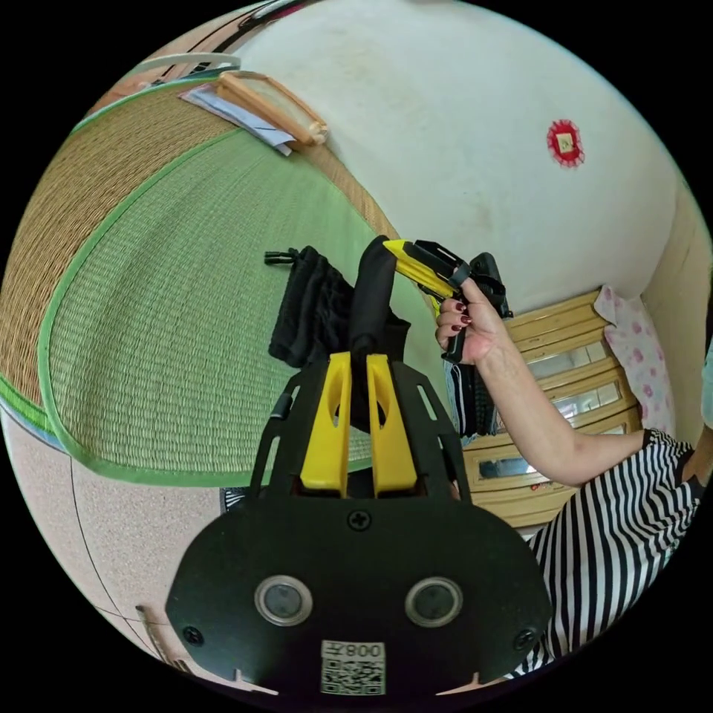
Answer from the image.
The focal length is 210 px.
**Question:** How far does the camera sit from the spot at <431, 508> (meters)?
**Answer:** About 0.048 m.

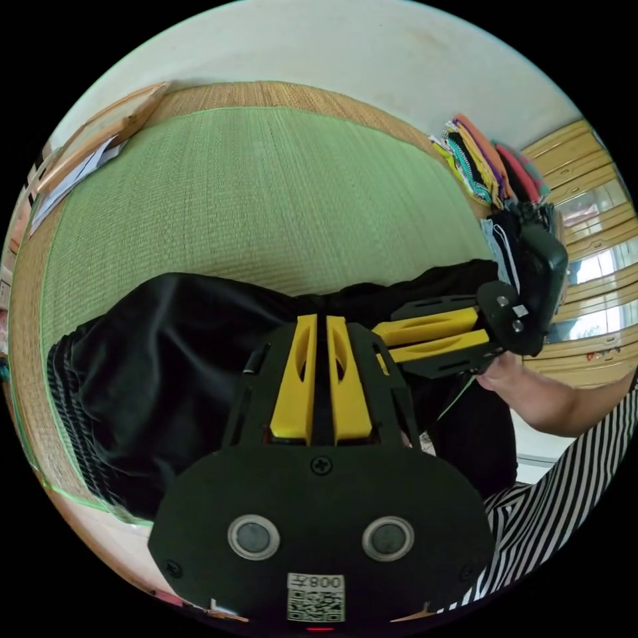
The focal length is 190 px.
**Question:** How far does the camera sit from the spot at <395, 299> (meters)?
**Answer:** About 0.189 m.

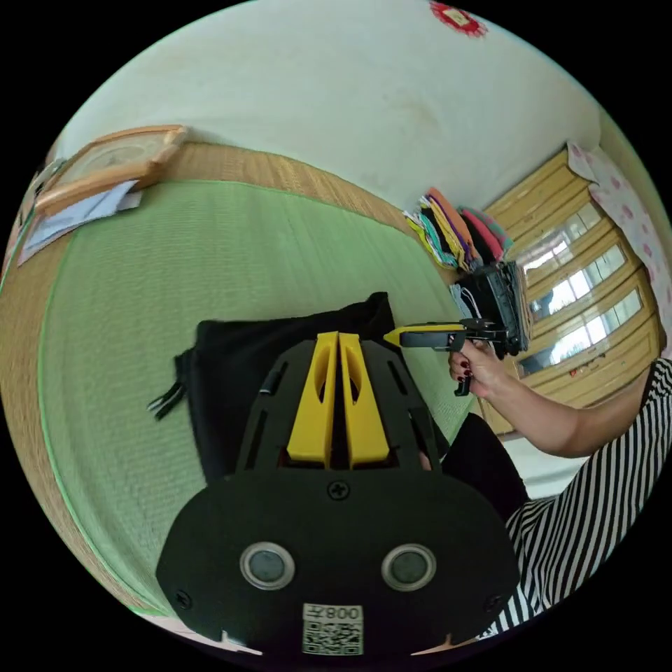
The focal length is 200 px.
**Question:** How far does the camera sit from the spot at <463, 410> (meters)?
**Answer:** About 0.340 m.

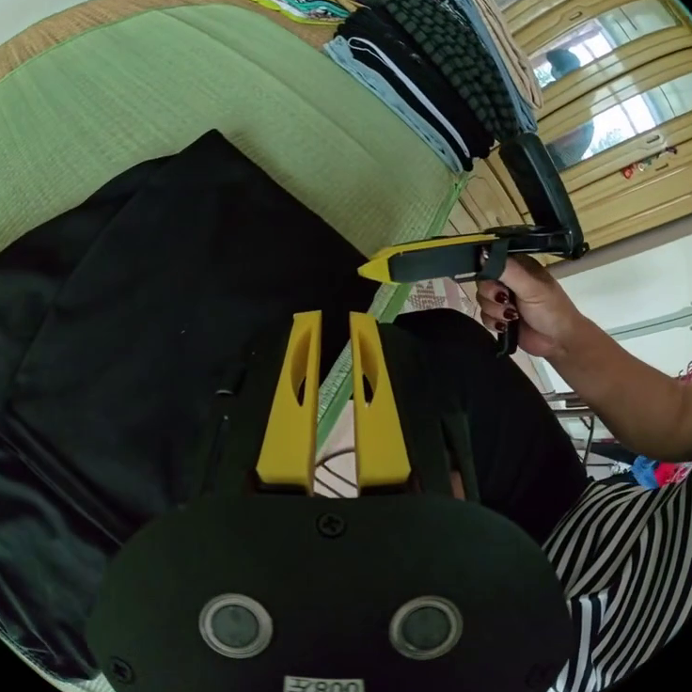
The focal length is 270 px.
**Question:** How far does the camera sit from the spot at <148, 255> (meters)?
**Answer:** About 0.120 m.

